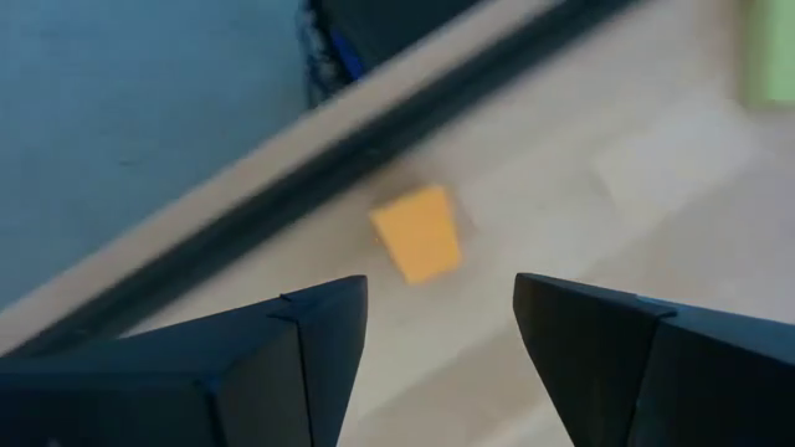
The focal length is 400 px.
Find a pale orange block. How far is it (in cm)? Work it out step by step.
Pixel: (415, 225)
Edges: (388, 249), (453, 222)
Apparent size = √((453 − 388)² + (249 − 222)²) = 70 px
Actual size ≈ 3.4 cm
Distance = focal length × actual size / apparent size = 400 × 3.4 / 70 = 19.4 cm
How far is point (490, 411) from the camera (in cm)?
21.9
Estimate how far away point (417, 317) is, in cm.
21.3
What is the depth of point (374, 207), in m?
0.207
